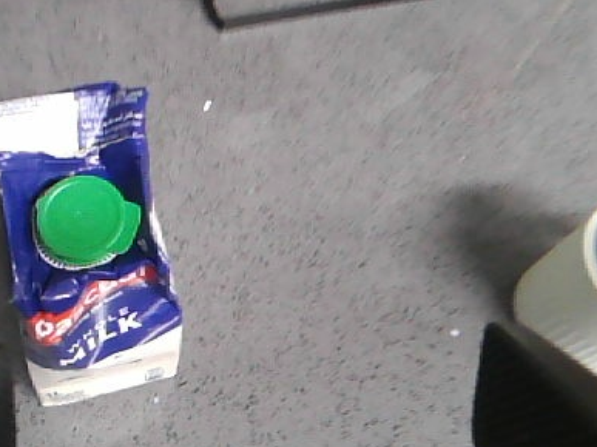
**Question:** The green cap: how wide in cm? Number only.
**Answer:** 3.6

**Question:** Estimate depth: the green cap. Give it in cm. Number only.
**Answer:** 26.5

